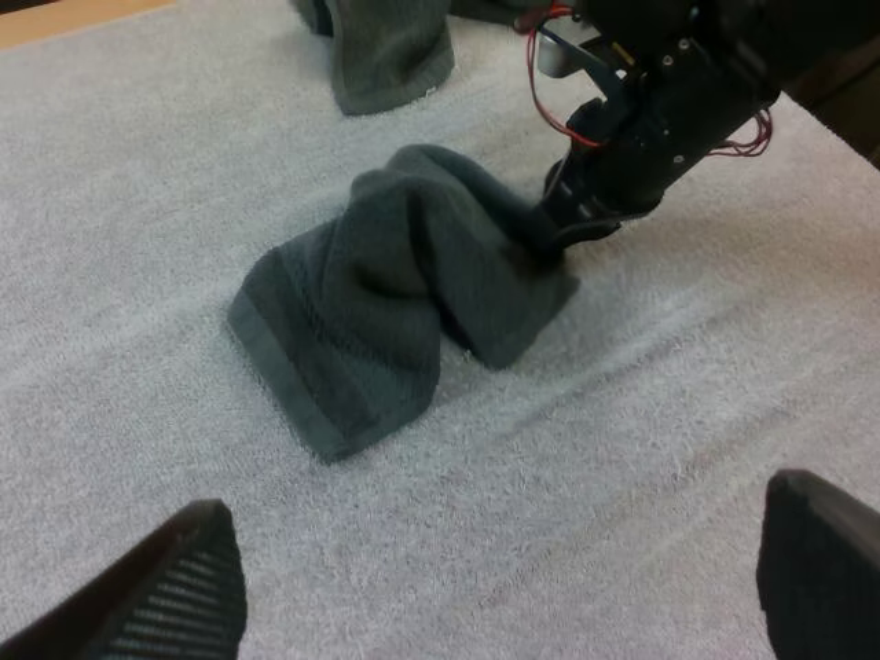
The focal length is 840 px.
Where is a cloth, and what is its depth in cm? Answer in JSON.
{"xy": [337, 315], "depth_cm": 45.3}
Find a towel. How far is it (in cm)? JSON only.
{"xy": [392, 47], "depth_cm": 61.4}
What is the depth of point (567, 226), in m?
0.479
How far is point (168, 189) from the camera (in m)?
0.525
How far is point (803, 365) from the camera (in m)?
0.535
